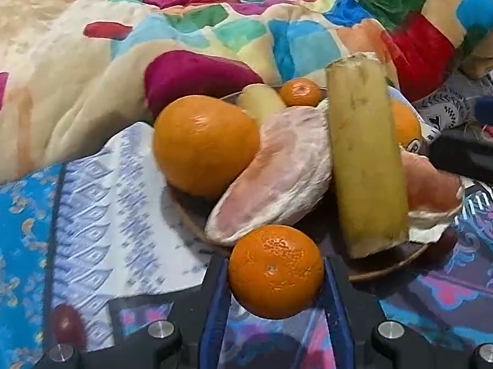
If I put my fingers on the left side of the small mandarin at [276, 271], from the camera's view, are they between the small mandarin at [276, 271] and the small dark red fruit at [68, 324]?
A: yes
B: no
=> A
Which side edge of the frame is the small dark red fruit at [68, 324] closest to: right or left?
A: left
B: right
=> A
